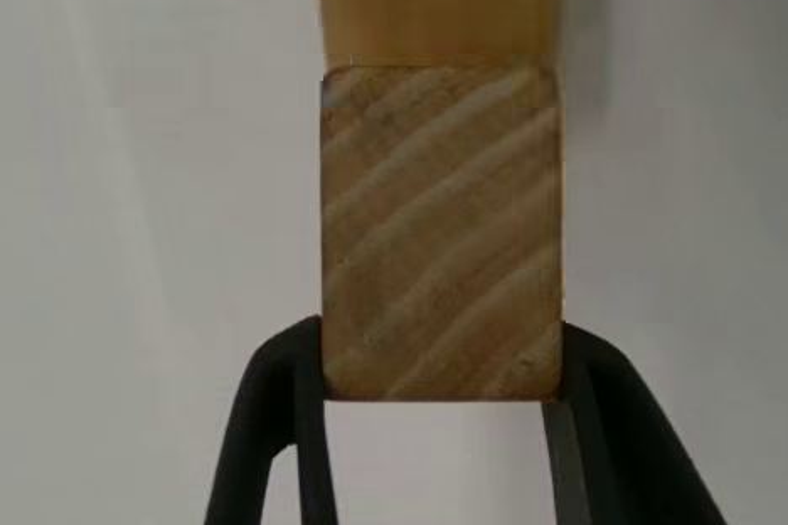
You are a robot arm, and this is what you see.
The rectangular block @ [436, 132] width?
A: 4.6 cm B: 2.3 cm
B
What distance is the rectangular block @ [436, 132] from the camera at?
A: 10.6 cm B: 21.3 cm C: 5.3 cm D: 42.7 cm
A
